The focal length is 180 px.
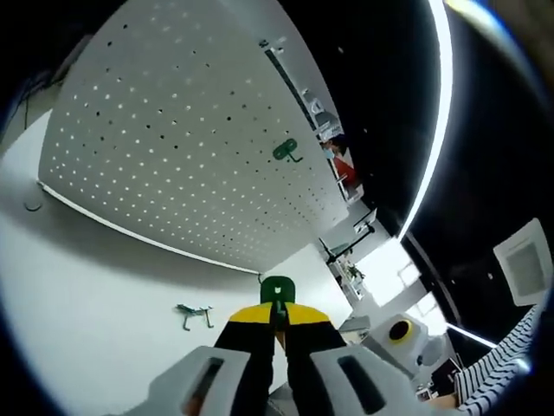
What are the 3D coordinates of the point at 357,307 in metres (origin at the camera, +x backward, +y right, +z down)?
(-4.239, 2.206, 2.486)

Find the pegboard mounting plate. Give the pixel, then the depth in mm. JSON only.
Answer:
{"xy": [165, 147], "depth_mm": 201}

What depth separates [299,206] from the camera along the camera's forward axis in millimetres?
422

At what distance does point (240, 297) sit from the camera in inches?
17.82

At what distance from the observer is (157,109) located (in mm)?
158

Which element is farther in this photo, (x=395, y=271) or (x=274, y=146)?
(x=395, y=271)

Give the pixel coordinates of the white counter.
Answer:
(96, 294)

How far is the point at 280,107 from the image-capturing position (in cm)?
22.7

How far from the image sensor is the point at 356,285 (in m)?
3.53

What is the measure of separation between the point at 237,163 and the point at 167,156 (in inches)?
4.30

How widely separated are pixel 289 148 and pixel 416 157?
3.22m

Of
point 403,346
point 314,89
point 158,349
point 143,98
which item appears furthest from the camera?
point 314,89

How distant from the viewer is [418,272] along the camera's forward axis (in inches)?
155.84

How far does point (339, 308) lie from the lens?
1229mm

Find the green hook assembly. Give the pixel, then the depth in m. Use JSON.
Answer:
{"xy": [277, 290], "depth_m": 0.118}

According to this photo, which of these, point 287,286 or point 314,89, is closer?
point 287,286

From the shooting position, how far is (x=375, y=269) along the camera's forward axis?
4517 mm

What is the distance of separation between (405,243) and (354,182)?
2.46 meters

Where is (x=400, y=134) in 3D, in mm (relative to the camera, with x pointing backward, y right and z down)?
(-2285, 2016, -1342)

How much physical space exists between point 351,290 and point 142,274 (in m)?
3.38
